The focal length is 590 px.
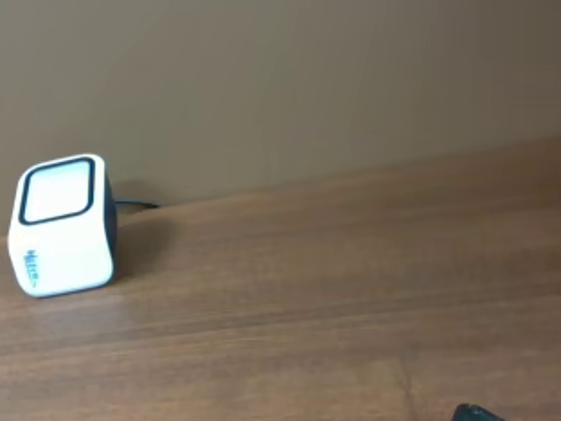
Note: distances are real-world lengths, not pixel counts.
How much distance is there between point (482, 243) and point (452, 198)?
79 mm

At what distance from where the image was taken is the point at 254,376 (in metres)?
0.374

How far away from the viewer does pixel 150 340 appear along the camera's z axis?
1.376ft

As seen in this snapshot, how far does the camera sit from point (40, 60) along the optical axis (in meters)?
0.551

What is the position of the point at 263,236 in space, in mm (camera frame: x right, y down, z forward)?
(-17, 24, 539)

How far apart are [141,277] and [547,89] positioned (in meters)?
0.425

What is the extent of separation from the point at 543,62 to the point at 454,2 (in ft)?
0.347

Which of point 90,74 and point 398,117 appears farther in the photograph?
point 398,117

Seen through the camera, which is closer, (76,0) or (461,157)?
(76,0)

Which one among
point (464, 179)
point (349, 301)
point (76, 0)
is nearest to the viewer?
point (349, 301)

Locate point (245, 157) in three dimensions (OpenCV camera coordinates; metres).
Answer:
(-0.039, -0.055, 0.617)

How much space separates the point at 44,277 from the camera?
1.592 feet

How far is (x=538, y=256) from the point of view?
45.7cm

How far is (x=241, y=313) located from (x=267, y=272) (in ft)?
0.187

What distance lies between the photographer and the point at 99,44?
0.551 meters

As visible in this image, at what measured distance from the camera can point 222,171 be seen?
24.50 inches

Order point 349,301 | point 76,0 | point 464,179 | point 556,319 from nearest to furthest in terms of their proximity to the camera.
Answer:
1. point 556,319
2. point 349,301
3. point 76,0
4. point 464,179

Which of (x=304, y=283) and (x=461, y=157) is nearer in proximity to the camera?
(x=304, y=283)

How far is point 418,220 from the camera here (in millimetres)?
527

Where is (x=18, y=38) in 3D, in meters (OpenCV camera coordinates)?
(-0.257, -0.171, 0.540)

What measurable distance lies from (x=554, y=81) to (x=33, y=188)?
505 mm

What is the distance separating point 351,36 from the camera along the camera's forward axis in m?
0.574

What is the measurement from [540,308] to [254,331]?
0.181 metres
